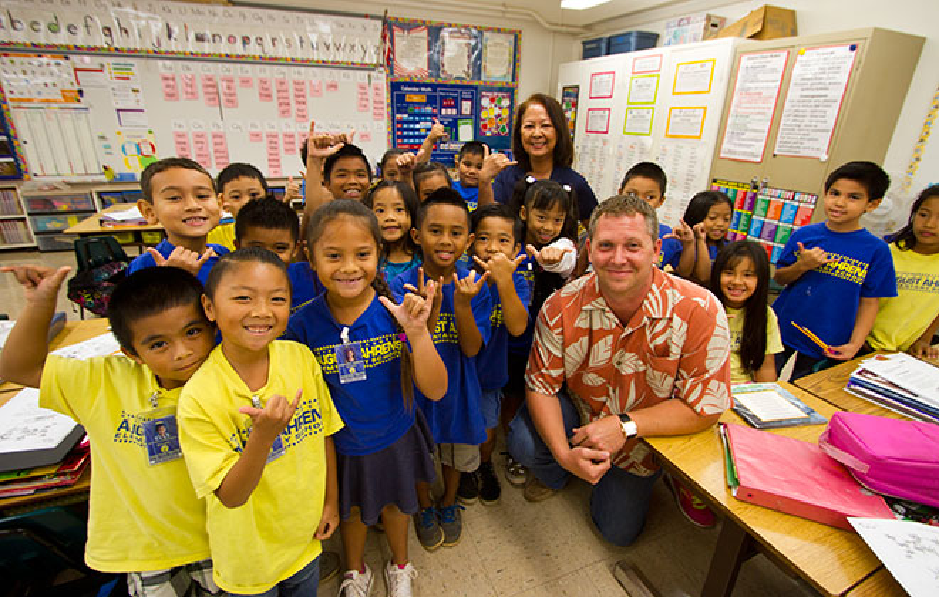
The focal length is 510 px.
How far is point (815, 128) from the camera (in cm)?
240.7
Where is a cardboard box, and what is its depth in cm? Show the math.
Position in the image: (692, 29)
Endpoints: (665, 36), (726, 20)
Size in the image = √((726 − 665)² + (36 − 20)²) = 63 px
Actual size ≈ 39.0 cm
Distance = focal length × actual size ÷ size in the image = 510 × 39.0 ÷ 63 = 315.7 cm
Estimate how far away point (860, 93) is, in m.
2.237
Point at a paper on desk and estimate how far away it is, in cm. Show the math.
Position in the image: (770, 405)
Endpoints: (734, 395), (807, 417)
Size in the image = √((807 − 734)² + (417 − 395)²) = 76 px
Actual size ≈ 18.3 cm
Distance = focal length × actual size ÷ size in the image = 510 × 18.3 ÷ 76 = 122.8 cm
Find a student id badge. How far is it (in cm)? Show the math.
Position in the image: (161, 435)
Endpoints: (160, 408), (162, 462)
Size in the image = √((162 − 160)² + (462 − 408)²) = 54 px
Actual size ≈ 10.2 cm
Distance = focal length × actual size ÷ size in the image = 510 × 10.2 ÷ 54 = 96.3 cm
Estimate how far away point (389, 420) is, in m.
1.170
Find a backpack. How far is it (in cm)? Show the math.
Position in the image: (97, 273)
Endpoints: (88, 310), (107, 236)
Size in the image = √((107 − 88)² + (310 − 236)²) = 76 px
Actual size ≈ 32.7 cm
Distance = focal length × actual size ÷ size in the image = 510 × 32.7 ÷ 76 = 219.4 cm
